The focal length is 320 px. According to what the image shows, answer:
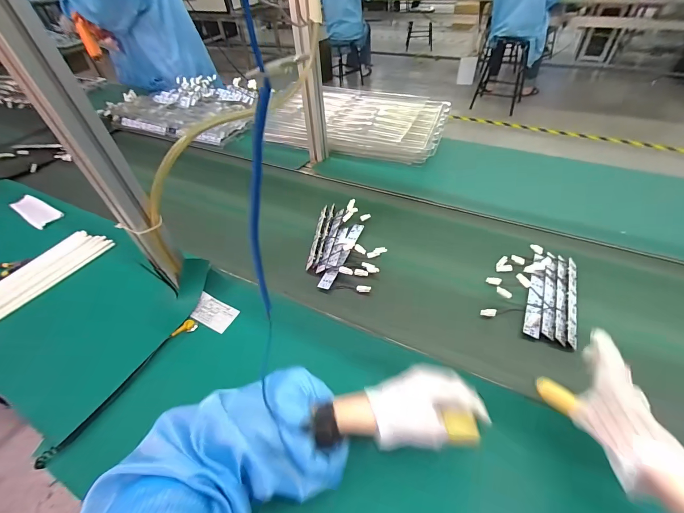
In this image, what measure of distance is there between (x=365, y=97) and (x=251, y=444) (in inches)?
43.66

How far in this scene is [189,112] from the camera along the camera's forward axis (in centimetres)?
118.6

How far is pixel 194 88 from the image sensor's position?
49.33 inches

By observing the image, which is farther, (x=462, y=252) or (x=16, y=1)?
(x=462, y=252)

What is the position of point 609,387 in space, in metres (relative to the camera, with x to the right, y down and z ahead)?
(0.283, 0.138, 0.337)

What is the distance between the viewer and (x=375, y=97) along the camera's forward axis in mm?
1125

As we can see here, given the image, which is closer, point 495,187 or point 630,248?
point 630,248

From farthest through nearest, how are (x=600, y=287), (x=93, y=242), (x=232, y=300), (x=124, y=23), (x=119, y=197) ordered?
(x=124, y=23), (x=93, y=242), (x=600, y=287), (x=232, y=300), (x=119, y=197)

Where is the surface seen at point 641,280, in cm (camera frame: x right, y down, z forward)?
(63.6, 4.9, 67.7)

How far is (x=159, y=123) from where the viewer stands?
3.704ft

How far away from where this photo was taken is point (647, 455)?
11.46 inches

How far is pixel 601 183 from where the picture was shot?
82.7 centimetres

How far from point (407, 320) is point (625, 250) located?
1.680 feet

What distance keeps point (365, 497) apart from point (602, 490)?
0.285 metres

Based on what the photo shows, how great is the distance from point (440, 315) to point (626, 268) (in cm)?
45.8

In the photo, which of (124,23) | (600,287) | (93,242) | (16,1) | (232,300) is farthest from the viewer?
(124,23)

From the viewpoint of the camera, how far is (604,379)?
347mm

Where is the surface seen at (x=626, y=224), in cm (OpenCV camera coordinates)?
(70.7, -8.1, 79.1)

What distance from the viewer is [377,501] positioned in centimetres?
41.7

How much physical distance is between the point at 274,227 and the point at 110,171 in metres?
0.328

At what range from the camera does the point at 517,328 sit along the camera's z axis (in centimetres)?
53.4

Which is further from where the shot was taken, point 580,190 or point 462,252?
point 580,190

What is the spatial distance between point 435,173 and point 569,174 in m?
0.347
